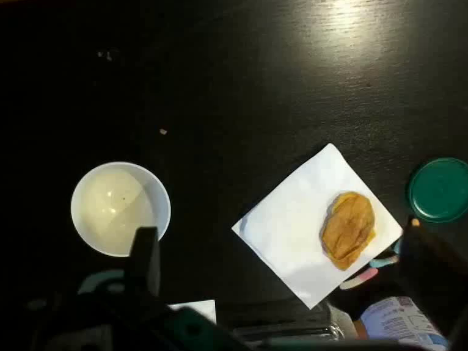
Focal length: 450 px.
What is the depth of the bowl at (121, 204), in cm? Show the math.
Real span ≈ 12.0 cm
Edge pixels: (76, 229), (163, 185)
Apparent span = √((163 − 76)² + (229 − 185)²) = 97 px
Depth = focal length × real span / apparent span = 450 × 12.0 / 97 = 55.7 cm
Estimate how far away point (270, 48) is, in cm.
54.3
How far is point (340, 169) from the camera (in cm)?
58.1
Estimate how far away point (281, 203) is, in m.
0.590
